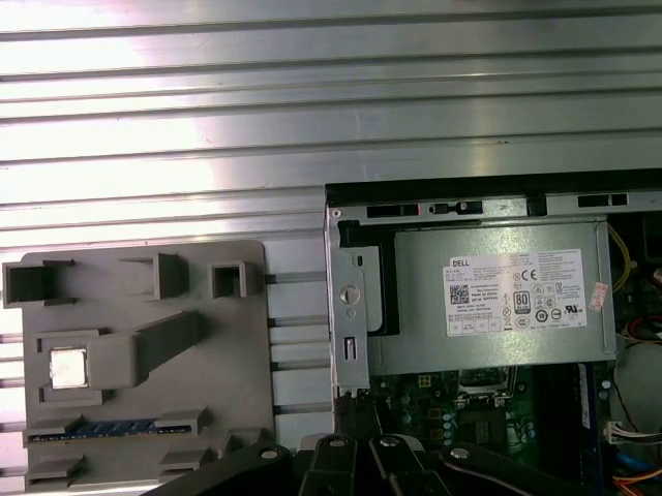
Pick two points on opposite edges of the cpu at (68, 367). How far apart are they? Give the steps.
Physical span ≈ 3.5 cm
Opposite edges: (68, 348), (68, 389)
Apparent span = 389 − 348 = 41 px
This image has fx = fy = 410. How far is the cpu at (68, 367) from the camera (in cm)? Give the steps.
Distance = focal length × physical span / apparent span = 410 × 3.5 / 41 = 35.0 cm
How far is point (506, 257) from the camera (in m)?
0.221
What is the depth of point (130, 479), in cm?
36.1
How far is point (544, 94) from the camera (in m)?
0.390
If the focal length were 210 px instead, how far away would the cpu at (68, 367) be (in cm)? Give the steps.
Distance = focal length × physical span / apparent span = 210 × 3.5 / 41 = 17.9 cm
